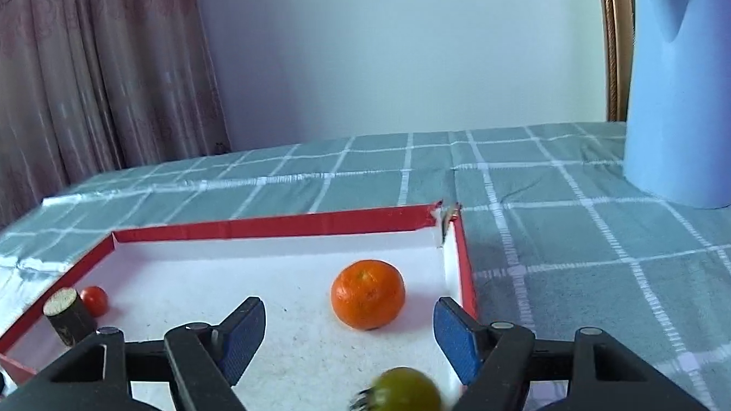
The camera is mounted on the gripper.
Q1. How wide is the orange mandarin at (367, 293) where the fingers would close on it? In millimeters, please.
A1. 45 mm

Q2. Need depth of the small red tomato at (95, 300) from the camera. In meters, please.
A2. 0.278 m

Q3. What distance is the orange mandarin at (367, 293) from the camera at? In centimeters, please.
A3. 22.8 cm

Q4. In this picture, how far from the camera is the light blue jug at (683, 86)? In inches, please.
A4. 10.7 in

